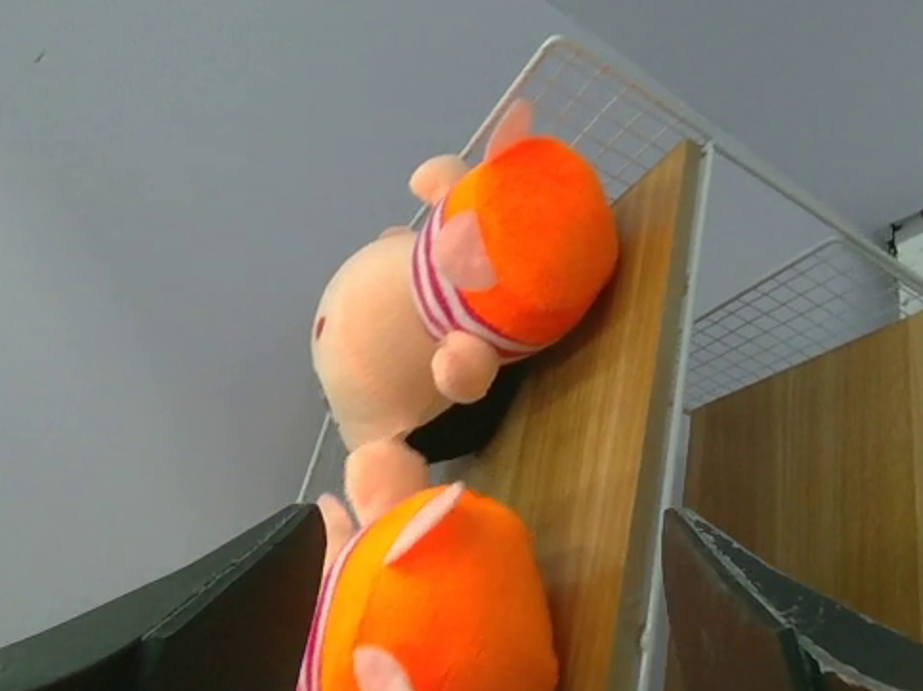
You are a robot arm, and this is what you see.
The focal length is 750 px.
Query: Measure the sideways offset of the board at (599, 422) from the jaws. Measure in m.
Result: right by 0.032
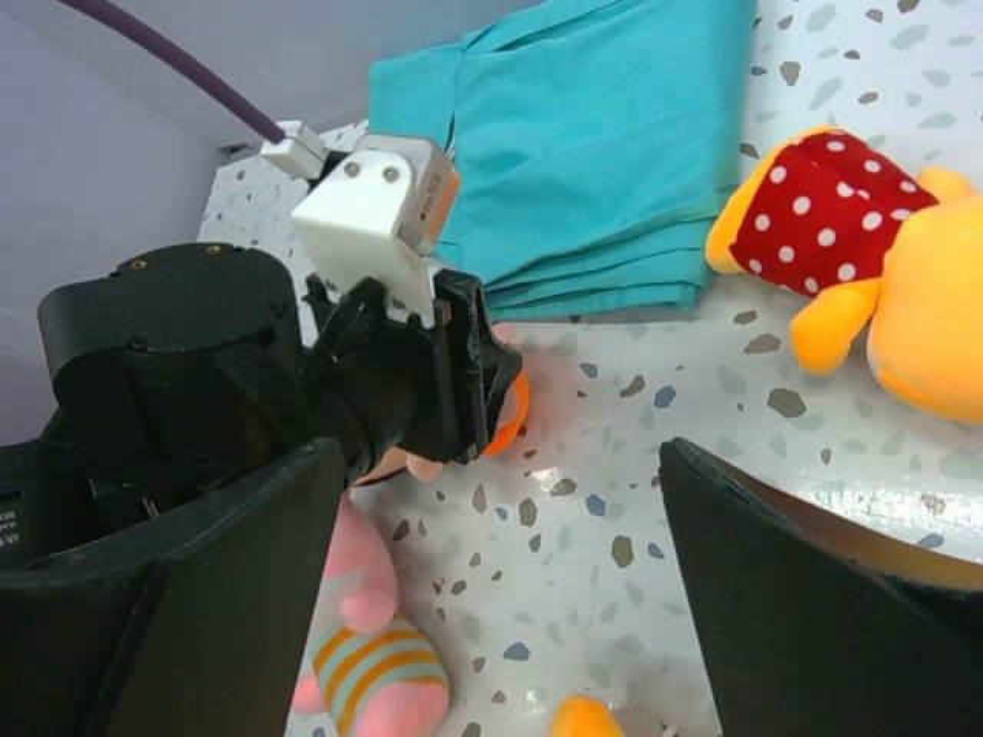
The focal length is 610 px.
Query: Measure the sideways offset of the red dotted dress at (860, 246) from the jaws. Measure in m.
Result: right by 0.168
